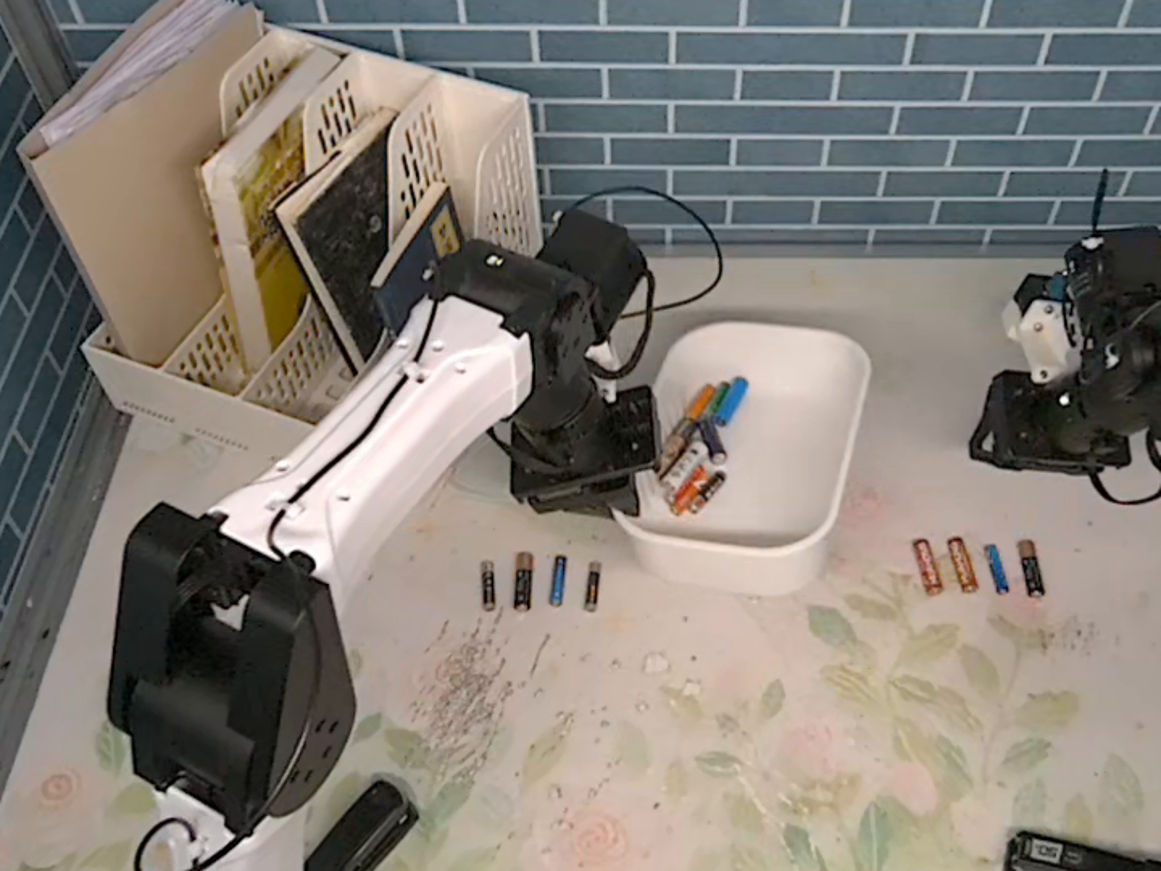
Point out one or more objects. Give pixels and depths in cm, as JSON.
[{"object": "beige paper folder", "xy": [120, 158], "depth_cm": 91.2}, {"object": "black cover book", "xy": [336, 223], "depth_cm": 99.5}, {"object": "white perforated file organizer", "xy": [258, 345], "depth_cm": 105.6}, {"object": "yellow cover book", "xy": [241, 184], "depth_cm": 91.6}]
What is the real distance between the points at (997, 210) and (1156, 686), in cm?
50.7
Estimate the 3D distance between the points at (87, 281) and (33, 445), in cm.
20.5
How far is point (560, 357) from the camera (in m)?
0.653
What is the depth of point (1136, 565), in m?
1.027
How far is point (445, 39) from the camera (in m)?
1.072
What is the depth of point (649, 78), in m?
1.108
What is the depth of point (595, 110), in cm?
114.0
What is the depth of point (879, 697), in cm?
92.8
